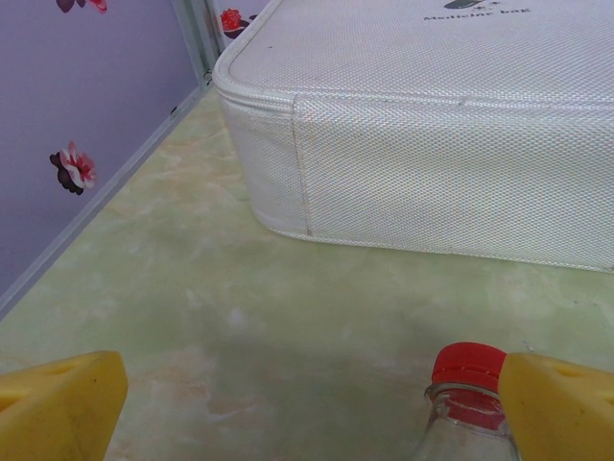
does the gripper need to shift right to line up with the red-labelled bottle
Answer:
yep
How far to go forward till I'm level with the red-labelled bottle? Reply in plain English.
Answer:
0.9 inches ahead.
